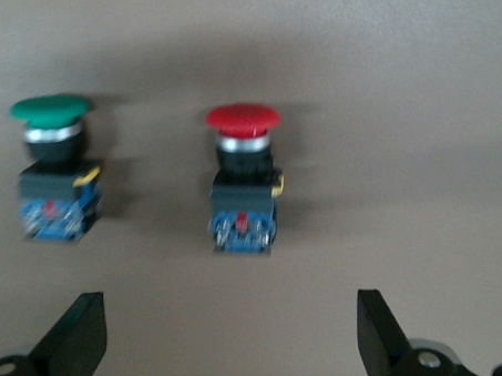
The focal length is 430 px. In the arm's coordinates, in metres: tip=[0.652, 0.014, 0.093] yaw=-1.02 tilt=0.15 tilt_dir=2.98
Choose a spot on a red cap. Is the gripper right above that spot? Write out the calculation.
Red cap: at (241, 121)
Spot straight below the gripper: (252, 220)
Error right in the picture ≈ -0.005 m
Error up in the picture ≈ 0.055 m
Picture right, in the arm's axes = (cos(yaw), sin(yaw)) = (cos(-1.02), sin(-1.02)) = (0.523, -0.852)
Picture up, in the arm's axes = (-sin(yaw), cos(yaw)) = (0.852, 0.523)
Move = error right * picture right + error up * picture up = -0.005 * (0.523, -0.852) + 0.055 * (0.852, 0.523) = (0.044, 0.033) m
New position = tip + move = (0.652, 0.014) + (0.044, 0.033) = (0.696, 0.047) m
Length of the move = sqrt(0.044^2 + 0.033^2) = 0.055 m
Lined up (within 0.02 m)? 0.055 >= 0.02, so no
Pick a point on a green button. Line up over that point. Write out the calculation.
Green button: at (53, 112)
Spot straight below the gripper: (252, 220)
Error right in the picture ≈ -0.105 m
Error up in the picture ≈ 0.060 m
Picture right, in the arm's axes = (cos(yaw), sin(yaw)) = (cos(-1.02), sin(-1.02)) = (0.523, -0.852)
Picture up, in the arm's axes = (-sin(yaw), cos(yaw)) = (0.852, 0.523)
Move = error right * picture right + error up * picture up = -0.105 * (0.523, -0.852) + 0.060 * (0.852, 0.523) = (-0.004, 0.121) m
New position = tip + move = (0.652, 0.014) + (-0.004, 0.121) = (0.648, 0.135) m
Length of the move = sqrt((-0.004)^2 + 0.121^2) = 0.121 m
Lined up before moving (within 0.02 m)? 0.121 >= 0.02, so no
